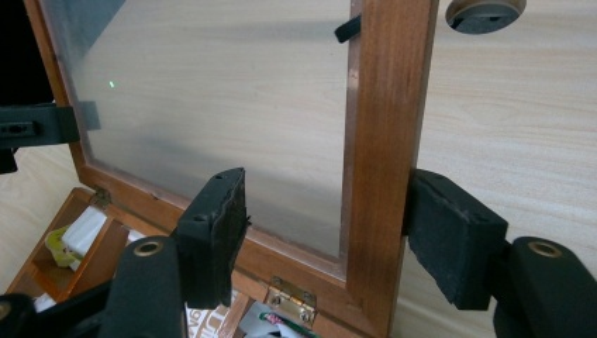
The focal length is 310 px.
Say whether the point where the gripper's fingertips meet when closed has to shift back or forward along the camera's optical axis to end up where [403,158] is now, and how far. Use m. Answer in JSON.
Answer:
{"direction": "back", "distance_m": 0.033}

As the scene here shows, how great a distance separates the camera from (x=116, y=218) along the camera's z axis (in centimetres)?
20.7

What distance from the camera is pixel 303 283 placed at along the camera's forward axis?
0.448 feet

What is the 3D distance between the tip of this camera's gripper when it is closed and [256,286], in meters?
0.065

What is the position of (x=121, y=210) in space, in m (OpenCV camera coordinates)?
(-0.121, 0.029, 0.209)

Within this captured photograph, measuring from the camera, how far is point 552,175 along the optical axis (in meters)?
0.160

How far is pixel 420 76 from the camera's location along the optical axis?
2.84 inches

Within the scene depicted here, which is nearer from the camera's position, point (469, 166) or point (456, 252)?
point (456, 252)

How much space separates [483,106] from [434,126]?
3.1 centimetres

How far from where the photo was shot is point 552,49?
188 mm

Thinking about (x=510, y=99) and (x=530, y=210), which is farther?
(x=510, y=99)

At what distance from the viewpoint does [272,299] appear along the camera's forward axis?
13.8 centimetres

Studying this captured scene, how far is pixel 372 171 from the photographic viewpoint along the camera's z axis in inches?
3.31

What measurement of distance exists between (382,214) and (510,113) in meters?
0.149

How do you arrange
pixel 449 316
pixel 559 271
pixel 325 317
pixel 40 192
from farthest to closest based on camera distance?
pixel 40 192, pixel 449 316, pixel 325 317, pixel 559 271

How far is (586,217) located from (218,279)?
0.175 m

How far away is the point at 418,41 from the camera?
2.79 inches

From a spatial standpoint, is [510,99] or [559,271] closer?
[559,271]

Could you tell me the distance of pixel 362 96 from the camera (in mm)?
81

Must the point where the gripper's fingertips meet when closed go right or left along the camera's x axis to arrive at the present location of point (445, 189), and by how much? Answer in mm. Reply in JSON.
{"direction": "right", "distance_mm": 30}

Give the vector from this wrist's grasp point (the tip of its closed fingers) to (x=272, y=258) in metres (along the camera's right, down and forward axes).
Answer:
(-0.021, 0.036, 0.033)

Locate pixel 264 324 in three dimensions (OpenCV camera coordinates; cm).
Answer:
(-1.6, 7.3, 14.2)

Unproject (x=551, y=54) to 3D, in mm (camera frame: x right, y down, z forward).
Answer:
(156, -70, 187)

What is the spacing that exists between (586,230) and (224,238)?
171mm

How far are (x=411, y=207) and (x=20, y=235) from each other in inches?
17.12

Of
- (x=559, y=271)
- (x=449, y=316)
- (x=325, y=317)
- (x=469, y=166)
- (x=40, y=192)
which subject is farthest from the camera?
(x=40, y=192)

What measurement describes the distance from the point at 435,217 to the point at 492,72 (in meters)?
0.171
